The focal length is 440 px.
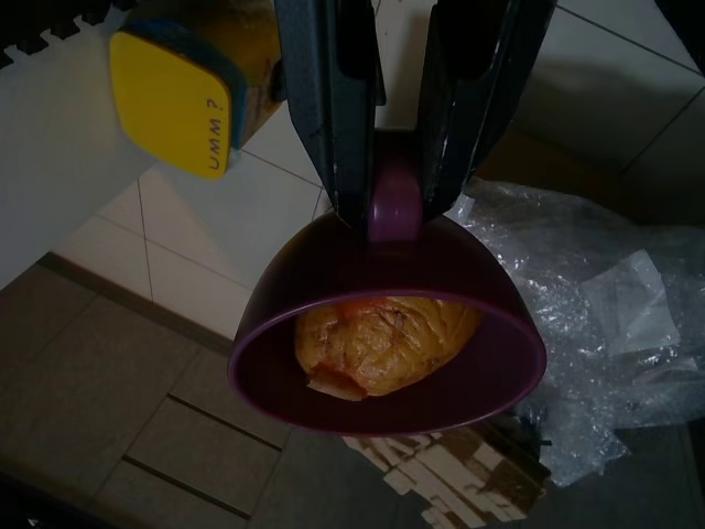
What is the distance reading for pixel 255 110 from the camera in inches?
35.86

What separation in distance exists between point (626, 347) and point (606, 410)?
0.111 meters

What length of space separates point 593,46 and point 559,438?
676 millimetres

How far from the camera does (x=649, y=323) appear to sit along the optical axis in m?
0.633

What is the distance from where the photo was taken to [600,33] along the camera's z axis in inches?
29.64

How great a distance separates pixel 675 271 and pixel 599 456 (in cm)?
32.3

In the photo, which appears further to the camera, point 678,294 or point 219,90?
point 219,90

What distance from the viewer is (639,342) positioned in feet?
2.108

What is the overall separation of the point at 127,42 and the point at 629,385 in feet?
3.282

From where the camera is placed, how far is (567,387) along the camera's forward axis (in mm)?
678

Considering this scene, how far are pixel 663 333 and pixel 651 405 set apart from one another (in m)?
0.129

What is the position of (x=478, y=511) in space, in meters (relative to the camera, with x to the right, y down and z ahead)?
(0.228, 0.443, 0.788)

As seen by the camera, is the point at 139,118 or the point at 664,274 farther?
the point at 139,118

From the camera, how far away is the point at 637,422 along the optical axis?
688mm

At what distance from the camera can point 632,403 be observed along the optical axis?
0.675 meters

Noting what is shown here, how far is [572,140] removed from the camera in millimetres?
905

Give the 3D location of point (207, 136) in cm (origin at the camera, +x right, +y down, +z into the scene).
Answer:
(-27.7, -25.3, 82.6)

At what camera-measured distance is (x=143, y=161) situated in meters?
0.991

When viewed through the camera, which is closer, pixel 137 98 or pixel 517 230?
pixel 517 230

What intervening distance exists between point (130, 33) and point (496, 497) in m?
0.986

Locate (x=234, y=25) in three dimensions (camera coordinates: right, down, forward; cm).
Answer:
(-23.4, -47.6, 84.8)
